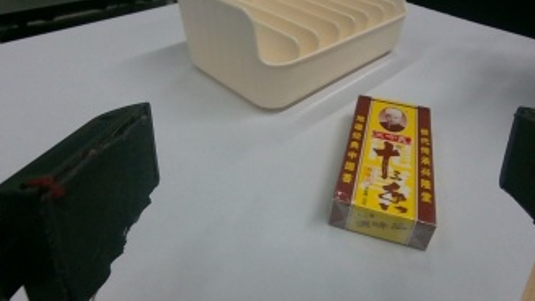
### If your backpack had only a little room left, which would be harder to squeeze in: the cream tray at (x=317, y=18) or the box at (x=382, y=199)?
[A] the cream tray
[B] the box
[A]

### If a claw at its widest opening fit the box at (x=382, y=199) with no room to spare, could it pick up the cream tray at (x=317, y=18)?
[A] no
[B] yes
[A]

